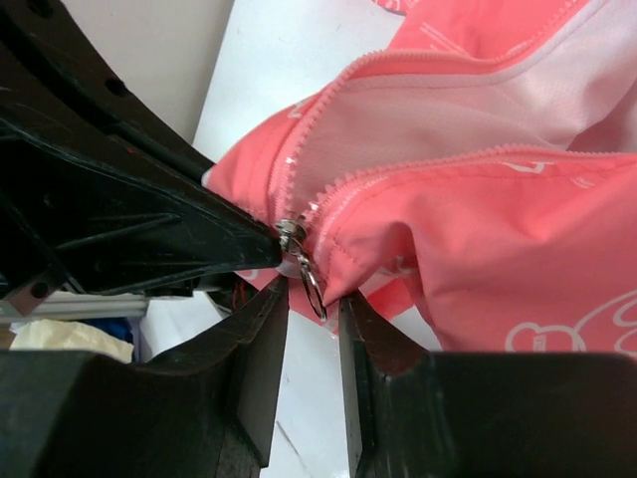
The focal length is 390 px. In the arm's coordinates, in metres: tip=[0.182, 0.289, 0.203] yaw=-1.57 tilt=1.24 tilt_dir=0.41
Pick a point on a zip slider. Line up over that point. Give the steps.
Zip slider: pixel (293, 233)
Spot straight below the gripper: (312, 286)
Gap right in the image ≈ 0.017 m, after correcting for the viewing angle (in raw pixels, the point is left of the landing spot)
Gap up in the image ≈ 0.016 m
Image right, in the arm's axes = (cos(yaw), sin(yaw)) = (cos(-1.57), sin(-1.57)) = (0.001, -1.000)
Image up, in the arm's axes = (-sin(yaw), cos(yaw)) = (1.000, 0.001)
Move = gap right × image right + gap up × image up = 0.017 × (0.001, -1.000) + 0.016 × (1.000, 0.001) = (0.016, -0.017) m
Target = tip + move = (0.182, 0.289) + (0.016, -0.017) = (0.198, 0.272) m
Length of the move = √(0.016² + (-0.017)²) = 0.023 m
Lined up already (within 0.02 m)? 0.023 ≥ 0.02, so no
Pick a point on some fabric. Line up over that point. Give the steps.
Fabric: pixel (456, 176)
Spot straight below the gripper: (312, 286)
Gap right in the image ≈ 0.055 m
Gap up in the image ≈ 0.033 m
Image right, in the arm's axes = (cos(yaw), sin(yaw)) = (cos(-1.57), sin(-1.57)) = (0.001, -1.000)
Image up, in the arm's axes = (-sin(yaw), cos(yaw)) = (1.000, 0.001)
Move = gap right × image right + gap up × image up = 0.055 × (0.001, -1.000) + 0.033 × (1.000, 0.001) = (0.033, -0.055) m
Target = tip + move = (0.182, 0.289) + (0.033, -0.055) = (0.215, 0.234) m
Length of the move = √(0.033² + (-0.055)²) = 0.064 m
Lined up already (within 0.02 m)? 0.064 ≥ 0.02, so no
